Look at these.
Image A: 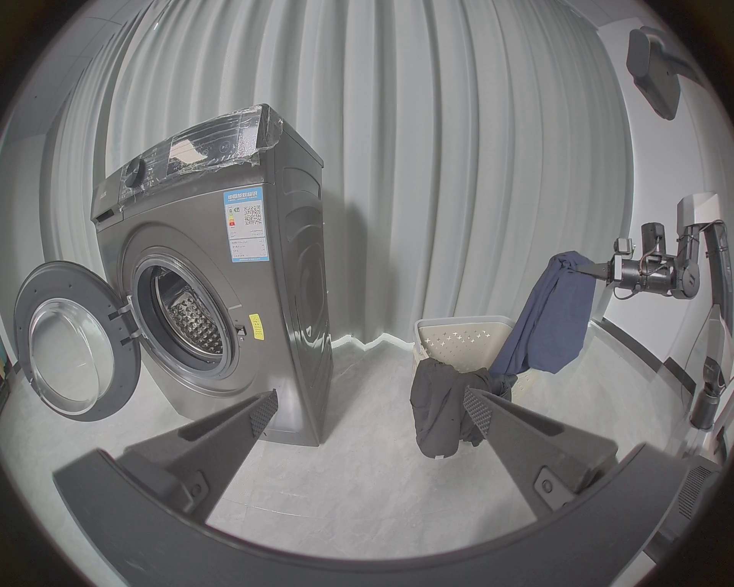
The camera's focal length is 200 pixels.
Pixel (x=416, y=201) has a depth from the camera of 767 millimetres.
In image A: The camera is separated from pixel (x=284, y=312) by 331 millimetres.
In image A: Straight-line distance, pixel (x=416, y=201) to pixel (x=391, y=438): 899 millimetres.
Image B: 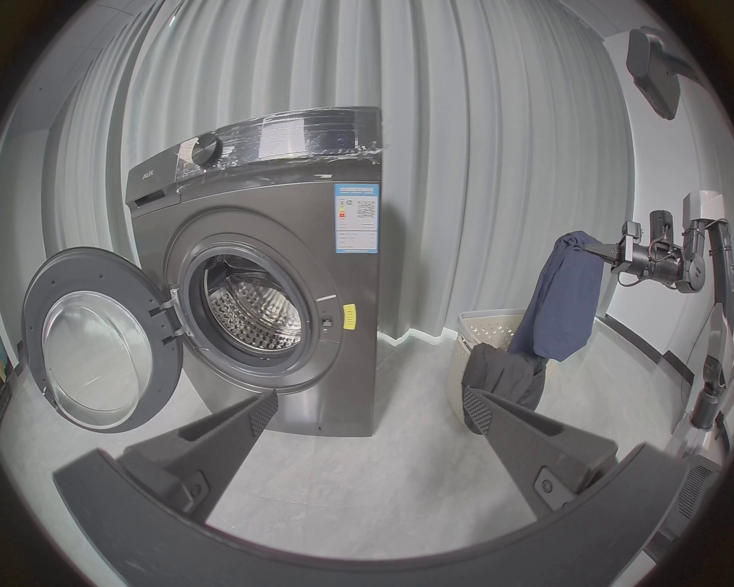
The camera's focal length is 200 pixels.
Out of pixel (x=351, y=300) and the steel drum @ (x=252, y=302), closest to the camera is pixel (x=351, y=300).
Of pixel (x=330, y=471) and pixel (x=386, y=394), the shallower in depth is pixel (x=330, y=471).
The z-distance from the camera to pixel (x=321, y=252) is 321 millimetres.
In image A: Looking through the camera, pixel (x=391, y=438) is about 567 millimetres away.
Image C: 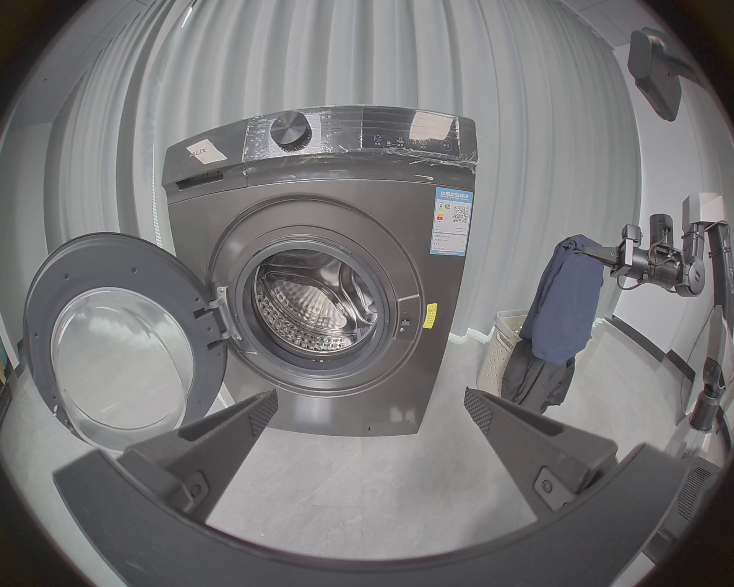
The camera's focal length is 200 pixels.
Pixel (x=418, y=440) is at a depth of 557 millimetres.
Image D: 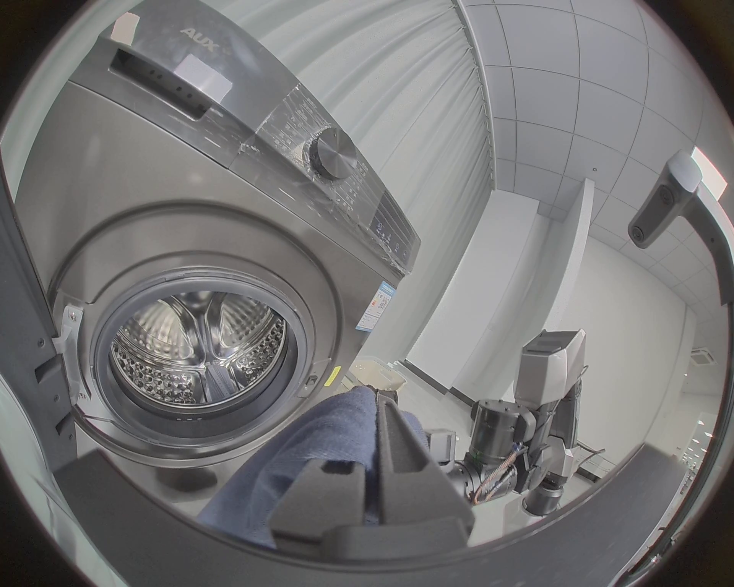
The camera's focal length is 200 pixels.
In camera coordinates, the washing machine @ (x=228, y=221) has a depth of 168 millimetres.
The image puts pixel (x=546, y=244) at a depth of 2053 millimetres.
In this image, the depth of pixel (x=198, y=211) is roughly 141 millimetres.
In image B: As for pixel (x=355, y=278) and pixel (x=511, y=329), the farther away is pixel (x=511, y=329).
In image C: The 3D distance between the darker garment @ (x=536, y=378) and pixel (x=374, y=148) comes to 685 millimetres.
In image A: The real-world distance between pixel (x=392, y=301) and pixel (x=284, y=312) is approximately 737 millimetres.
